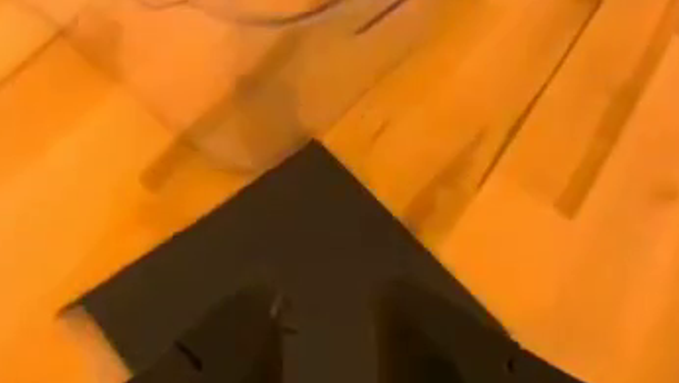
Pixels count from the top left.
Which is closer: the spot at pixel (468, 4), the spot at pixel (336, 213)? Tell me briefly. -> The spot at pixel (336, 213) sits closer.
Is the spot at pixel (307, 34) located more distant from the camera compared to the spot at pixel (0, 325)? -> yes
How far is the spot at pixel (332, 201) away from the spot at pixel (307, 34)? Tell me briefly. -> Close to 0.106 metres.
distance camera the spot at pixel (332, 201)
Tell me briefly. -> Depth: 0.300 metres.
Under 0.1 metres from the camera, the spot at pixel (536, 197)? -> no
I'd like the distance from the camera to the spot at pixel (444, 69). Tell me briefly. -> The depth is 0.354 metres.
